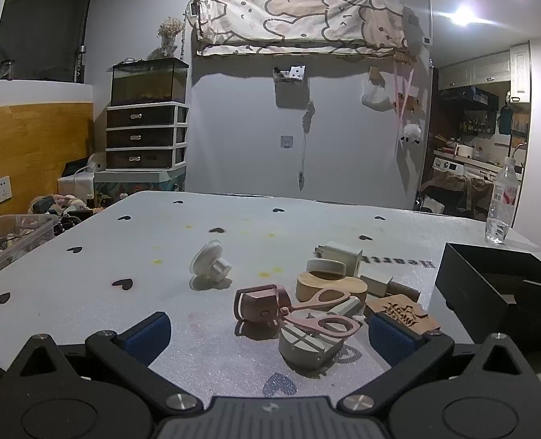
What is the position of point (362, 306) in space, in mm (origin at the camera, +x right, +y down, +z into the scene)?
(109, 101, 332)

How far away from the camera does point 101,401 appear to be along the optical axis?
51 mm

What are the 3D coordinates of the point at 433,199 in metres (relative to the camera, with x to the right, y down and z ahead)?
(0.783, -0.111, 1.293)

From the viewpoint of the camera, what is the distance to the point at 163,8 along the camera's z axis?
1146mm

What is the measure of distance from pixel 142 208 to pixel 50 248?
0.267 meters

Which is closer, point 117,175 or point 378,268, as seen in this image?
point 378,268

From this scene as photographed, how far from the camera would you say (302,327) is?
10.64 inches

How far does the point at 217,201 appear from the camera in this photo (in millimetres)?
751

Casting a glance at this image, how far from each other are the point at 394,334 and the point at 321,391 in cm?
14.4

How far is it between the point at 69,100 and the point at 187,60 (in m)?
0.600

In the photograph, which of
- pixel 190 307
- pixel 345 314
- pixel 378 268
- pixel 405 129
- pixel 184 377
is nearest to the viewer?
pixel 184 377

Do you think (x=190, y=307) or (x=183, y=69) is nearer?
(x=190, y=307)

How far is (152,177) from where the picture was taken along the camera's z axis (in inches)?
43.68

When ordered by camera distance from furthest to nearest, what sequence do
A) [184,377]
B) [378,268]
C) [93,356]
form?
1. [378,268]
2. [184,377]
3. [93,356]

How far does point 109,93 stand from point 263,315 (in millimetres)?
1486

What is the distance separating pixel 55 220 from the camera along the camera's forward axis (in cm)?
57.7

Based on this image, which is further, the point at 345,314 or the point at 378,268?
the point at 378,268

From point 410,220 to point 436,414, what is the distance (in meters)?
0.753

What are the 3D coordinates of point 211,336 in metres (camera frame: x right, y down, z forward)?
(-0.059, 0.115, 0.276)

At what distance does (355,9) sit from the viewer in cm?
108.8

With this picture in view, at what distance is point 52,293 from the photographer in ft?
0.988

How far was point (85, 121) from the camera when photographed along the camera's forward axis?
4.135 feet

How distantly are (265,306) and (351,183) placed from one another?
3.829 feet
